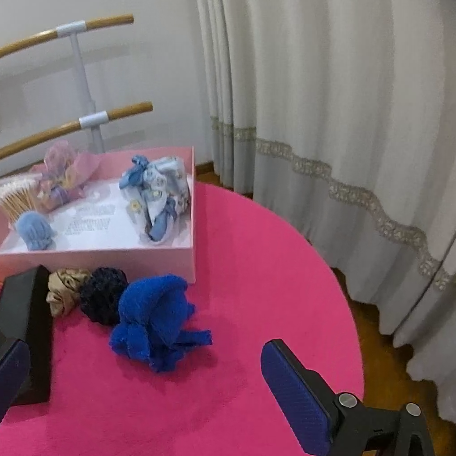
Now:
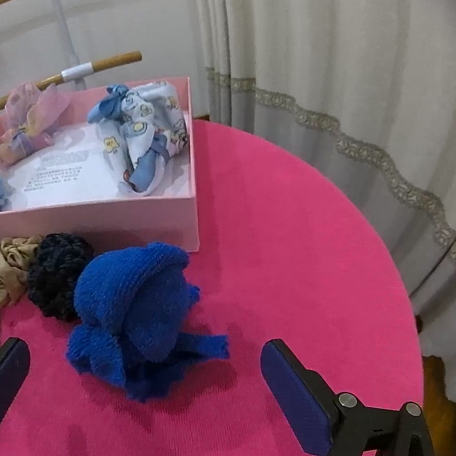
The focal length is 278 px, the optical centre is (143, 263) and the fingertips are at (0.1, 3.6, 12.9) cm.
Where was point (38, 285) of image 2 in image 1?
[90, 300]
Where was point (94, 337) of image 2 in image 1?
[130, 329]
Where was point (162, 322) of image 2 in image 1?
[172, 319]
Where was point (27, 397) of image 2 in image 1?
[79, 375]
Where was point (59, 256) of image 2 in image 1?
[108, 281]
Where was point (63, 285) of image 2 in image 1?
[109, 299]
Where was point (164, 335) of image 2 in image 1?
[173, 328]
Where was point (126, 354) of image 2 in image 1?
[150, 338]
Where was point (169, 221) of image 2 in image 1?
[175, 264]
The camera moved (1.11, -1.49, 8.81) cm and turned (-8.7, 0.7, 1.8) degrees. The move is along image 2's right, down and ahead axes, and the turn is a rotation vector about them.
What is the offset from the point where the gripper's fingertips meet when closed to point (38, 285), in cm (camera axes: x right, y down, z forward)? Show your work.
Match in image 1: (90, 300)
Lens distortion: too large to triangulate
Depth by eye ≈ 14.7 cm
Right of the camera ≈ -5.8 cm
Down from the camera ≈ 1.2 cm
From the fingertips = (right, down, depth) - fingertips = (-5.8, 1.2, 14.7) - (0.1, 3.6, 12.9) = (-5.9, -2.4, 1.8) cm
Would the fingertips close on that exact spot? no
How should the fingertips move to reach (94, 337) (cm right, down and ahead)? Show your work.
Match in image 1: (130, 329)
Lens distortion: small
Without the rotation = (130, 329) rotated by (8.7, -0.7, -1.8) degrees = (128, 286)
Parallax in y = 286 - 337 = -51 px
Pixels from centre = 286 - 263 = 23 px
Depth = (focal length · move down - pixels from centre · move ahead) / parallax = (278 · (-1.49) - 23 · 8.81) / (-51) = (-414.22 - 202.63) / (-51) = -616.85 / (-51) = 12.1 cm
Right of the camera = (x - centre x) · depth / focal length = (94 - 143) · 12.1 / 278 = -2.1 cm
Down from the camera = (y - centre y) · depth / focal length = (337 - 263) · 12.1 / 278 = 3.2 cm
From the fingertips = (right, down, depth) - fingertips = (-2.1, 3.2, 12.1) - (0.1, 3.6, 12.9) = (-2.2, -0.4, -0.8) cm
Would the fingertips close on that exact spot? maybe
